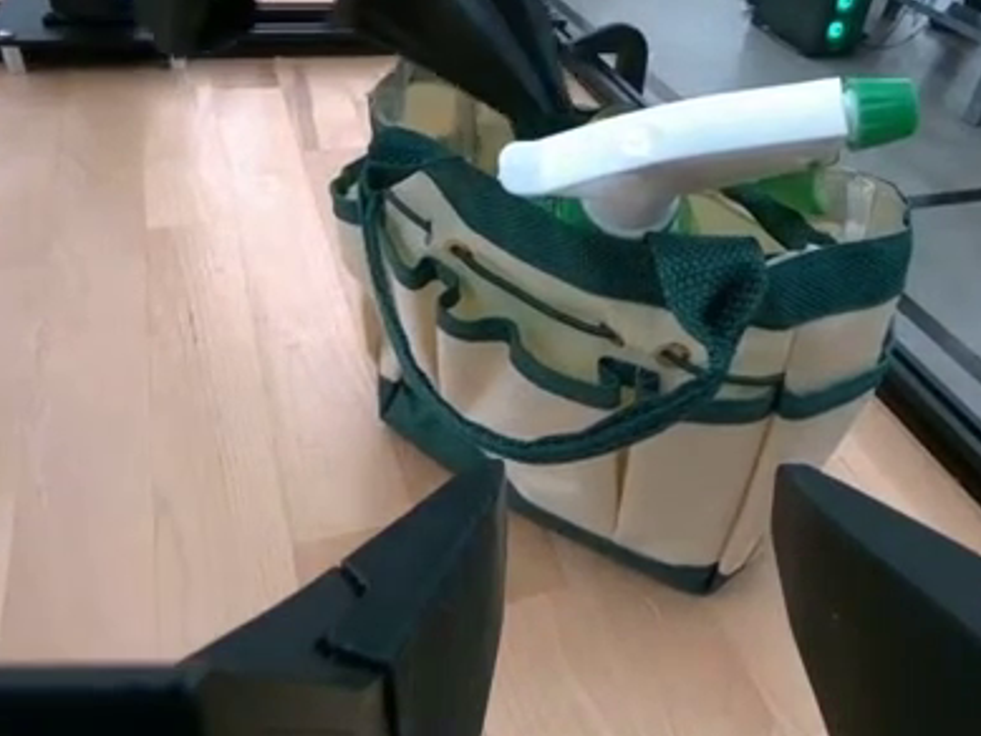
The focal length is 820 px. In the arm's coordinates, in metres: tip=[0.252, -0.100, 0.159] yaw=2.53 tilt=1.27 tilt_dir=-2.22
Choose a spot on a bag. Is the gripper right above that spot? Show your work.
Bag: at (659, 364)
Spot straight below the gripper: below the picture
Gap right in the picture ≈ 0.018 m
Gap up in the picture ≈ 0.104 m
Picture right, in the arm's axes = (cos(yaw), sin(yaw)) = (cos(2.53), sin(2.53)) = (-0.819, 0.574)
Picture up, in the arm's axes = (-sin(yaw), cos(yaw)) = (-0.574, -0.819)
Move = gap right × picture right + gap up × picture up = 0.018 × (-0.819, 0.574) + 0.104 × (-0.574, -0.819) = (-0.074, -0.075) m
Goal = tip + move = (0.252, -0.100) + (-0.074, -0.075) = (0.178, -0.175) m
Distance to move = √((-0.074)² + (-0.075)²) = 0.105 m
Lined up (within 0.02 m)? 0.105 ≥ 0.02, so no
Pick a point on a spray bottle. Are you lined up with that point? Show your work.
Spray bottle: at (619, 167)
Spot straight below the gripper: below the picture
Gap right in the picture ≈ -0.002 m
Gap up in the picture ≈ 0.092 m
Picture right, in the arm's axes = (cos(yaw), sin(yaw)) = (cos(2.53), sin(2.53)) = (-0.819, 0.574)
Picture up, in the arm's axes = (-sin(yaw), cos(yaw)) = (-0.574, -0.819)
Move = gap right × picture right + gap up × picture up = -0.002 × (-0.819, 0.574) + 0.092 × (-0.574, -0.819) = (-0.051, -0.076) m
Goal = tip + move = (0.252, -0.100) + (-0.051, -0.076) = (0.201, -0.176) m
Distance to move = √((-0.051)² + (-0.076)²) = 0.092 m
Lined up (within 0.02 m)? 0.092 ≥ 0.02, so no
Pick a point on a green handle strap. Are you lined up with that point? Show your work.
Green handle strap: at (709, 268)
Spot straight below the gripper: below the picture
Gap right in the picture ≈ 0.024 m
Gap up in the picture ≈ 0.100 m
Picture right, in the arm's axes = (cos(yaw), sin(yaw)) = (cos(2.53), sin(2.53)) = (-0.819, 0.574)
Picture up, in the arm's axes = (-sin(yaw), cos(yaw)) = (-0.574, -0.819)
Move = gap right × picture right + gap up × picture up = 0.024 × (-0.819, 0.574) + 0.100 × (-0.574, -0.819) = (-0.077, -0.068) m
Goal = tip + move = (0.252, -0.100) + (-0.077, -0.068) = (0.175, -0.168) m
Distance to move = √((-0.077)² + (-0.068)²) = 0.103 m
Lined up (within 0.02 m)? 0.103 ≥ 0.02, so no
